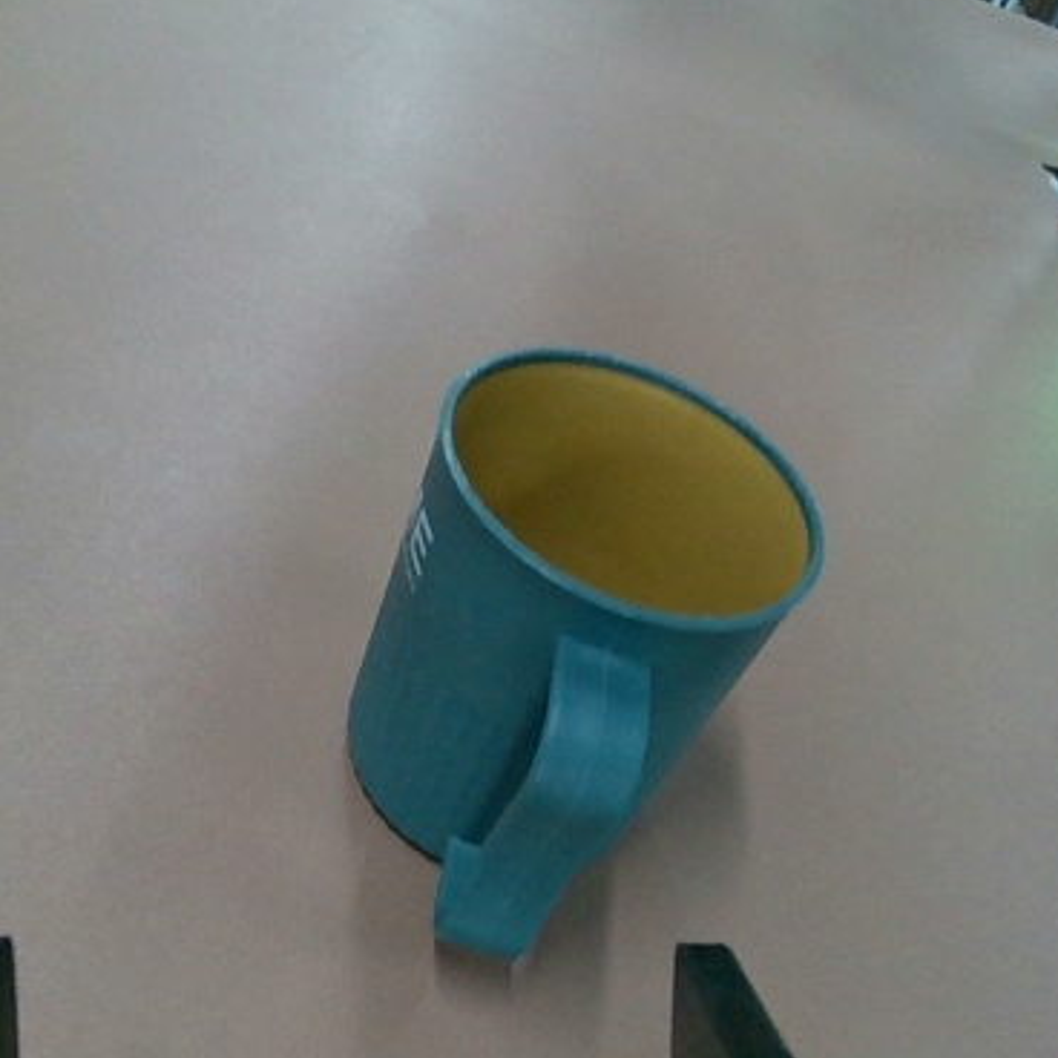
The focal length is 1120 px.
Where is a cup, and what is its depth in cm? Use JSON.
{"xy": [613, 541], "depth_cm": 27.1}
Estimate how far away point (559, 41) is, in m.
0.725
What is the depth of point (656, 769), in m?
0.230
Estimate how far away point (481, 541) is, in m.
0.200
